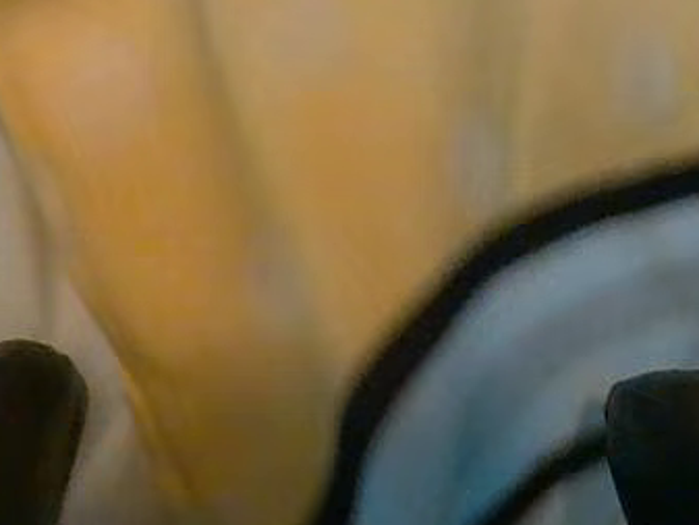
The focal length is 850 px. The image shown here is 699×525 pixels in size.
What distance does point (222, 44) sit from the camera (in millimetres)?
91

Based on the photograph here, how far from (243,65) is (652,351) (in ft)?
0.256

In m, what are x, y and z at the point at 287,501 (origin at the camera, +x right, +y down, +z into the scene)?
(-0.007, 0.029, 0.098)

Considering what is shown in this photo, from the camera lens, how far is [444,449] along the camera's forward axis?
0.108 m

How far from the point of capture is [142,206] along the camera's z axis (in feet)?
0.284

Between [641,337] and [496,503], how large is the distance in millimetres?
34

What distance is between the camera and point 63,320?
0.310 ft

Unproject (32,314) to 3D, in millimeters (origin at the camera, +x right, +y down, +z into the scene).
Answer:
(-36, 6, 94)

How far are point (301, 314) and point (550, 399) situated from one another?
0.149ft

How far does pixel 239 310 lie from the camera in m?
0.090

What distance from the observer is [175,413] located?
0.090 meters

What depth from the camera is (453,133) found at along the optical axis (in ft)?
0.338

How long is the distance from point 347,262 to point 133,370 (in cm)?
2.7

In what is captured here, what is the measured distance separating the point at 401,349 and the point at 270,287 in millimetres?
18

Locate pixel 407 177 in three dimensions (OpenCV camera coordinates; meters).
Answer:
(0.007, -0.010, 0.100)

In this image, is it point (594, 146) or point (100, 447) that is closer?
point (100, 447)

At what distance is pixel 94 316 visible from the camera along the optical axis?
9.3 centimetres

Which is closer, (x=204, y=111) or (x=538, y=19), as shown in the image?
(x=204, y=111)

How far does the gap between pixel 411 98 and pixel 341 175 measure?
1.3cm

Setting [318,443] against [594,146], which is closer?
[318,443]

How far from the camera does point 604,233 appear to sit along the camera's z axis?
0.120 m
